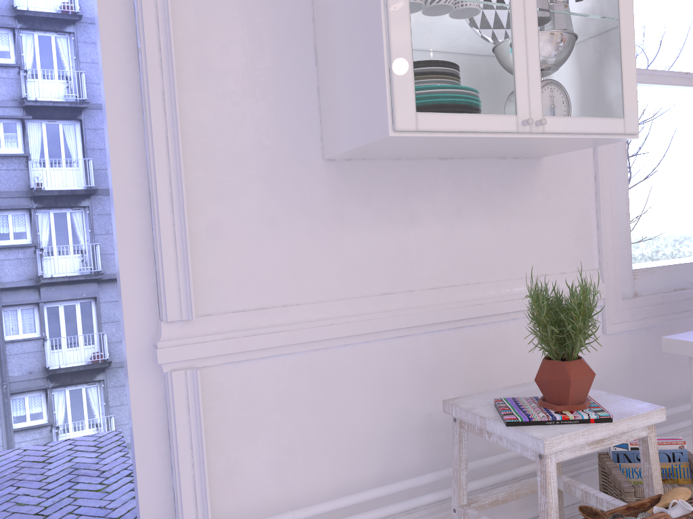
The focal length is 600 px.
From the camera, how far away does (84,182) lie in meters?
4.52

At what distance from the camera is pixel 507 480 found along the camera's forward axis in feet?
6.37

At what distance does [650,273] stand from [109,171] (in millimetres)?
2000

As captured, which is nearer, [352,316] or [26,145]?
[352,316]

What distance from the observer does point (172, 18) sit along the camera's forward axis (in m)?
1.54

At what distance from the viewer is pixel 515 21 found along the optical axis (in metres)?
1.51

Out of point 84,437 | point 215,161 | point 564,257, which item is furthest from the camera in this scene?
point 84,437

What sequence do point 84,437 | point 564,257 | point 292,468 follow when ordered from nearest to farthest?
point 292,468 → point 564,257 → point 84,437

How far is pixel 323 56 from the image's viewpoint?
1670 mm

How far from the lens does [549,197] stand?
6.86ft

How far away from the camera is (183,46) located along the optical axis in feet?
5.10

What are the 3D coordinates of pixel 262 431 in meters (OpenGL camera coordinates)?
(-0.23, -0.47, -1.65)

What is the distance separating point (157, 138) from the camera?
151 cm

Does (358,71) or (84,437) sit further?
(84,437)

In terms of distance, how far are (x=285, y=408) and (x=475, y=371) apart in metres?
0.66

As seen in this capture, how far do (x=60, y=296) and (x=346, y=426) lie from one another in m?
3.44

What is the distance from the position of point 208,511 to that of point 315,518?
337mm

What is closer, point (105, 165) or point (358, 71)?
point (358, 71)

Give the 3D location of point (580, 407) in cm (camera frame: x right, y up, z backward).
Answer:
(57, -36, -146)

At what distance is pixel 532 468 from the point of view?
198 centimetres

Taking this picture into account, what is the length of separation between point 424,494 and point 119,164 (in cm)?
129

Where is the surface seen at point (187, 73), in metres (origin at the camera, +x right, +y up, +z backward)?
(-0.41, 0.48, -1.56)

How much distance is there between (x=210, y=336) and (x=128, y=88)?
673mm
